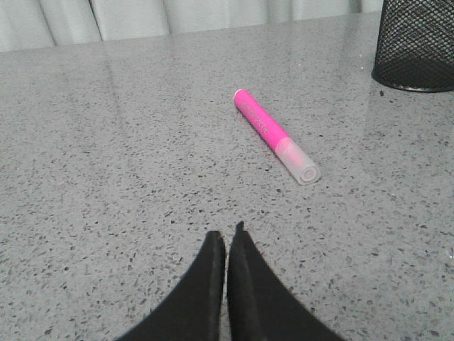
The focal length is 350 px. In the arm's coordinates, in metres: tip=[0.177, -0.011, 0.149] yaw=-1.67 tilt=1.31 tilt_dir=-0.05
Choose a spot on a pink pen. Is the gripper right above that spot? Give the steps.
Pink pen: pixel (273, 134)
Spot straight below the gripper: (242, 332)
Offset right in the image ≈ 0.028 m
Offset up in the image ≈ 0.134 m
Image right, in the arm's axes = (cos(yaw), sin(yaw)) = (cos(-1.67), sin(-1.67)) = (-0.099, -0.995)
Image up, in the arm's axes = (-sin(yaw), cos(yaw)) = (0.995, -0.099)
Move = offset right * image right + offset up * image up = 0.028 * (-0.099, -0.995) + 0.134 * (0.995, -0.099) = (0.131, -0.041) m
Target = tip + move = (0.177, -0.011) + (0.131, -0.041) = (0.308, -0.052) m
Distance to move = sqrt(0.131^2 + (-0.041)^2) = 0.137 m
Lined up (within 0.02 m)? 0.137 >= 0.02, so no
